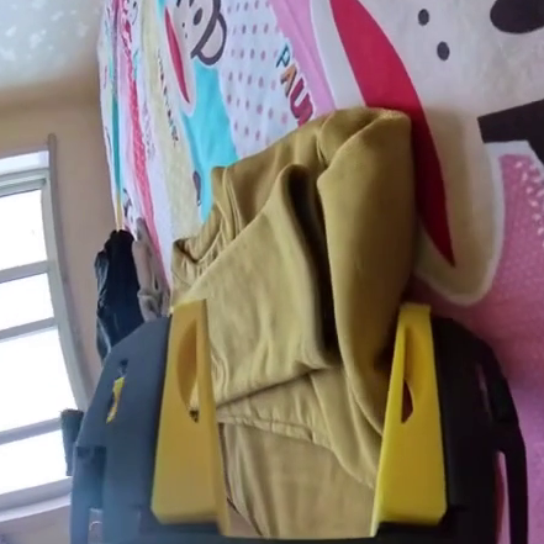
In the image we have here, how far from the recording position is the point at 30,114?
1384mm

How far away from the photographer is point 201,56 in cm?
30.6

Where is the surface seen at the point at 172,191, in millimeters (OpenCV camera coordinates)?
(-133, -107, 444)

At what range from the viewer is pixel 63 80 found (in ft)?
4.448

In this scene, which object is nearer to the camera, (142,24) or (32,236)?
(142,24)

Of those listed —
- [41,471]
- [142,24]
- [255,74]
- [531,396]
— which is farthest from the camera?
[41,471]

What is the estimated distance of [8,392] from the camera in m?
1.293

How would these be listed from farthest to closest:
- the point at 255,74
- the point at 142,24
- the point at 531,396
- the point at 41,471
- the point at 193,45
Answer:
1. the point at 41,471
2. the point at 142,24
3. the point at 193,45
4. the point at 255,74
5. the point at 531,396

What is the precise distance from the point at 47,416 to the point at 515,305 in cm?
183.4

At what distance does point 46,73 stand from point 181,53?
1.472 meters

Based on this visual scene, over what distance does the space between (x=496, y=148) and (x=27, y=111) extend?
197.1cm

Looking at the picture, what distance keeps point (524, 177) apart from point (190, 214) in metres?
0.354

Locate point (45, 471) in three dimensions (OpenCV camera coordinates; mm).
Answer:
(-1113, 915, 1268)

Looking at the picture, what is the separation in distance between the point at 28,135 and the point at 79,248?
0.637 meters

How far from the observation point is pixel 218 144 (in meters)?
0.303

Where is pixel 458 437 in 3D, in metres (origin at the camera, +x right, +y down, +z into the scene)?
(0.042, 0.037, 0.065)

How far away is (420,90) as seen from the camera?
0.116 meters

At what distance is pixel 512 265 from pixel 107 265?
65.4 centimetres

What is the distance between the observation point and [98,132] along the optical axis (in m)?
1.537

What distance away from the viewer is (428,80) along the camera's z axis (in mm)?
111

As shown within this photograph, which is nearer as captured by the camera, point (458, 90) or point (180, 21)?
point (458, 90)

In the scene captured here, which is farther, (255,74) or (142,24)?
(142,24)

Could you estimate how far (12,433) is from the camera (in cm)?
124.9
